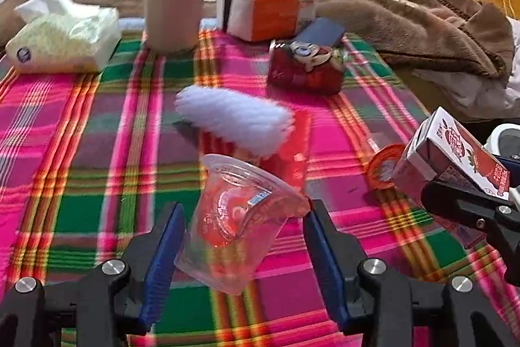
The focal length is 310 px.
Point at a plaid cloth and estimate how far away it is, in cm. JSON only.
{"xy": [52, 168], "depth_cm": 22.2}
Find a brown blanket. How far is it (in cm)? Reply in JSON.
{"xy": [419, 21], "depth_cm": 71.4}
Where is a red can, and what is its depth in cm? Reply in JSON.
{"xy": [308, 67], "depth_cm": 32.2}
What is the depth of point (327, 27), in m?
0.44
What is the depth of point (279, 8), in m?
0.41
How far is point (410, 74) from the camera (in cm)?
71.2
